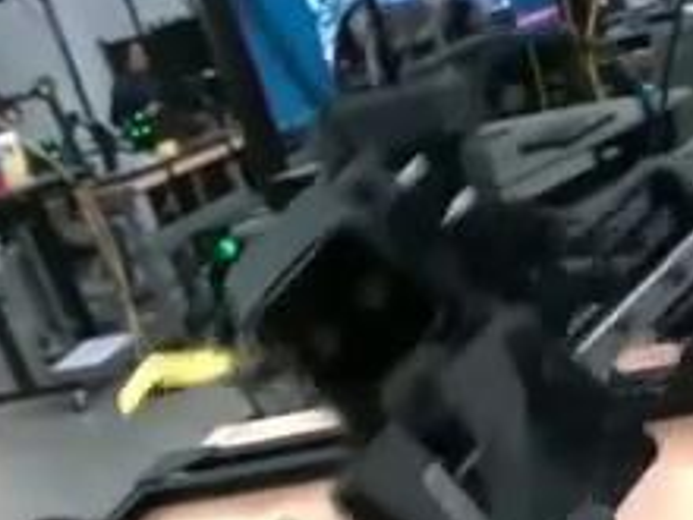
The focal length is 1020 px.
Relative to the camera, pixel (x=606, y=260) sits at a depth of 288 mm.
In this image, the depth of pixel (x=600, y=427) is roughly 268 mm.
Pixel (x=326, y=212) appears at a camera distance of 299 mm.
